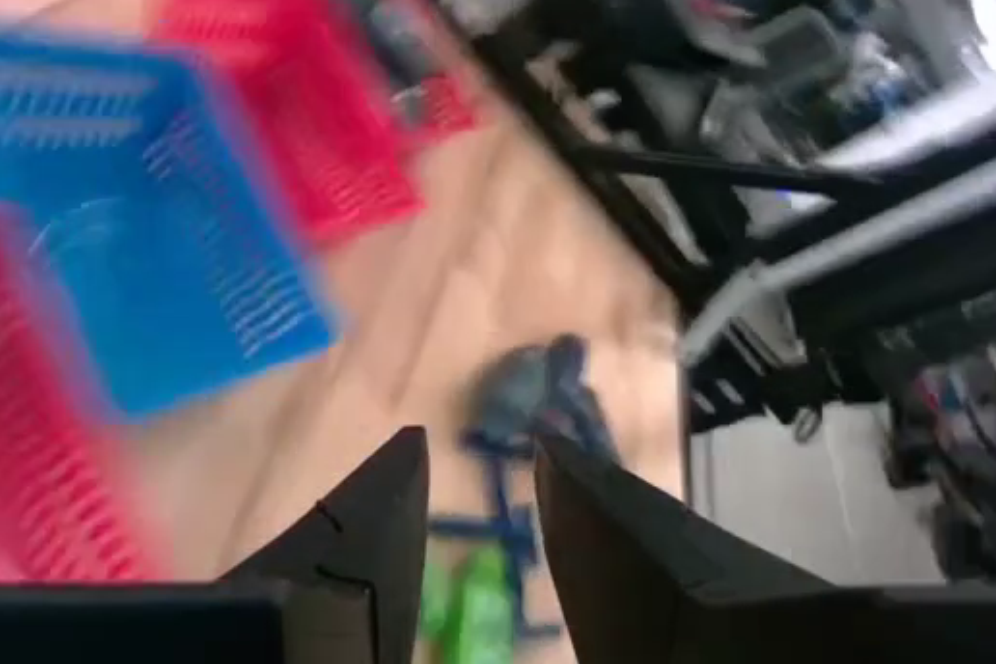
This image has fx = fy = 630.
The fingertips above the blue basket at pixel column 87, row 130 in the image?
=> no
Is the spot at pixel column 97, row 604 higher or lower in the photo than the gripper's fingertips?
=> lower
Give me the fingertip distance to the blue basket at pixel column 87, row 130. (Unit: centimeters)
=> 26.8 cm
